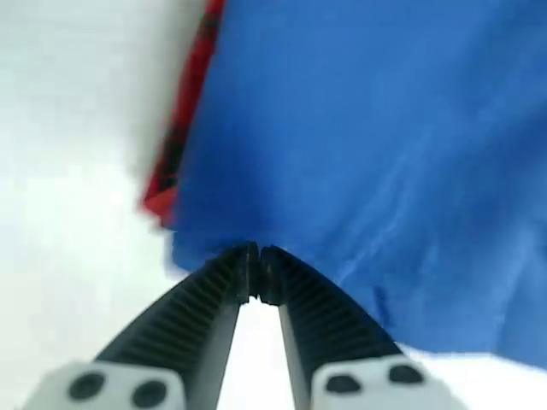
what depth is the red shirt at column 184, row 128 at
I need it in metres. 0.15
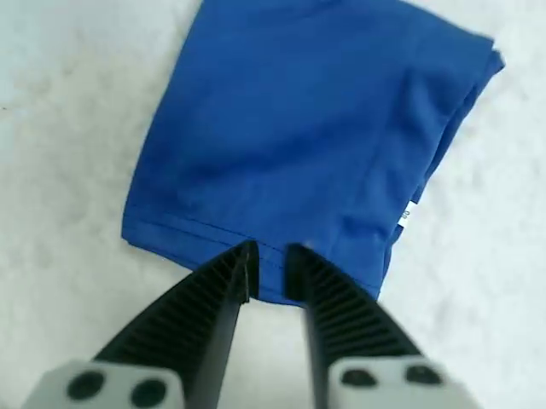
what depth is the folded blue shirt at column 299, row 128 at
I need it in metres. 0.21
